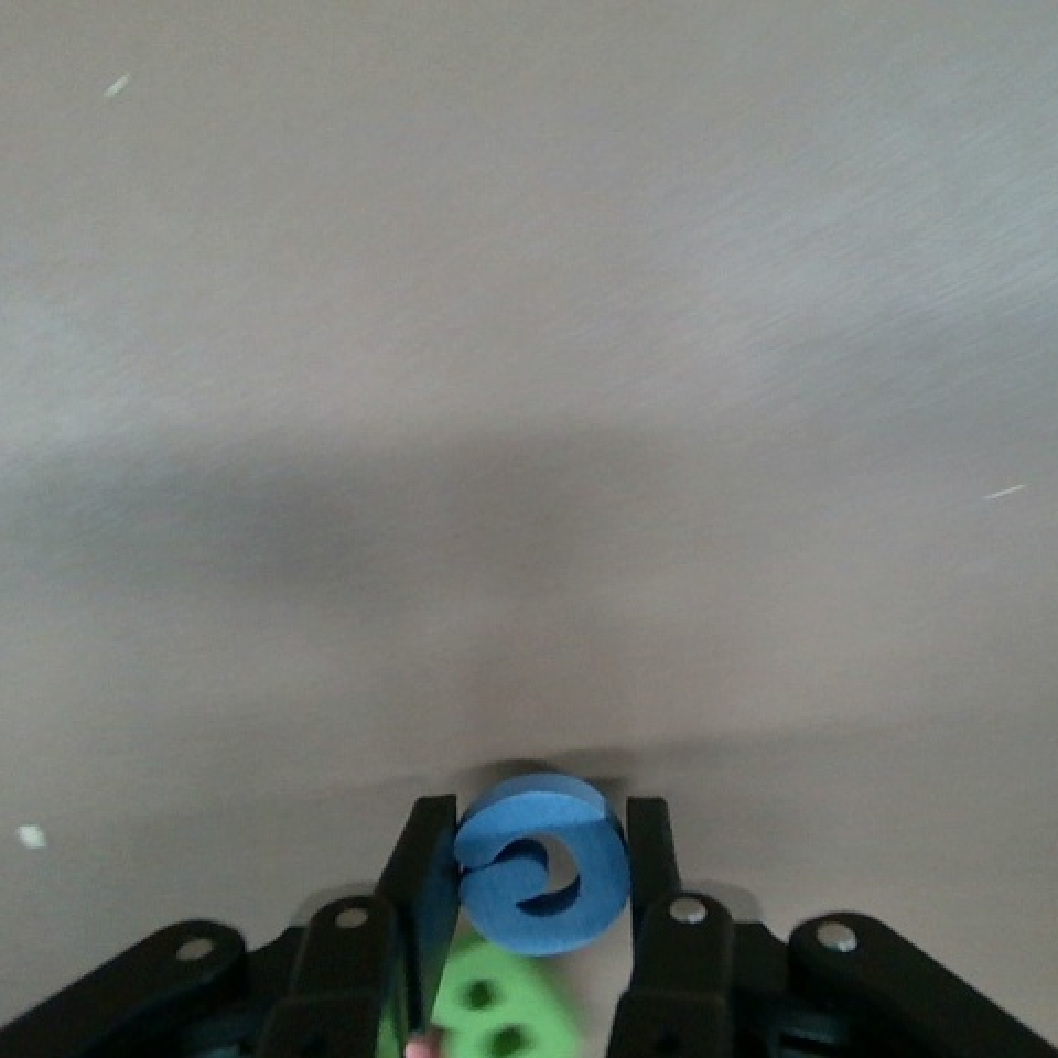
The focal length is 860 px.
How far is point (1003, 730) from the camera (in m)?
0.167
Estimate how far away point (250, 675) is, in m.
0.166
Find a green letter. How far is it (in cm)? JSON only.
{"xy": [492, 1008], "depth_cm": 16.8}
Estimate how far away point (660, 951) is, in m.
0.107
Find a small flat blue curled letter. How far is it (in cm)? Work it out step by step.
Position in the image: (538, 865)
Edges: (532, 774), (553, 956)
Apparent size = sqrt((553 - 532)^2 + (956 - 774)^2) = 183 px
True size ≈ 3.2 cm
Depth = focal length * true size / apparent size = 860 * 3.2 / 183 = 15.0 cm
